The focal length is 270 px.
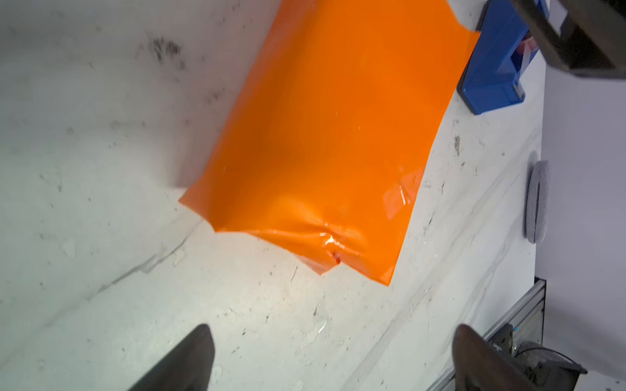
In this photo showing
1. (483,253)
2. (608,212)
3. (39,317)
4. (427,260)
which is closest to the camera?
(39,317)

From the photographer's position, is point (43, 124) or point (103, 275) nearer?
point (43, 124)

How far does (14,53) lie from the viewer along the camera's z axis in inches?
5.82

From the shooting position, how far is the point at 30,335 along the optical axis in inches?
6.48

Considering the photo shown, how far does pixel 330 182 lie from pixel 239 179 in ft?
0.162

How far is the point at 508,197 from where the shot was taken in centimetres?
48.8

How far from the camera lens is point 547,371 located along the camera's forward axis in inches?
15.90

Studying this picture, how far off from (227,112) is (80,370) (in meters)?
0.172

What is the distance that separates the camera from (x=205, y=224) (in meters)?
0.205

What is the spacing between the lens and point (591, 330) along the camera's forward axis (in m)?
0.580

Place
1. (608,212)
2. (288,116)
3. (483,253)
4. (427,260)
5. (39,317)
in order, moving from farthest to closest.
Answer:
(608,212), (483,253), (427,260), (39,317), (288,116)

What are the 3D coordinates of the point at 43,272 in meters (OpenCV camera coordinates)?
(-0.145, 0.039, 0.164)

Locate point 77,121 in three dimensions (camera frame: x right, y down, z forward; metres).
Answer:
(-0.130, -0.039, 0.163)

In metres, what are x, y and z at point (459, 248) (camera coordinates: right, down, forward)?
(0.226, 0.076, 0.406)

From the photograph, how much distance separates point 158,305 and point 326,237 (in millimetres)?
124

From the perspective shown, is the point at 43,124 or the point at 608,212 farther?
the point at 608,212

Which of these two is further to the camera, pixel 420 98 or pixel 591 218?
pixel 591 218

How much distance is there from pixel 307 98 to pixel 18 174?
0.501 feet

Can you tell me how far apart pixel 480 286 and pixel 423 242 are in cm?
19.8

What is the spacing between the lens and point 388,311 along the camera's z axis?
32.6cm

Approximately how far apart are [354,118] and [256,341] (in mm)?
187

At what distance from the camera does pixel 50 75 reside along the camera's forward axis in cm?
15.5

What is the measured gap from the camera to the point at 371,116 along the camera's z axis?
17.1 cm
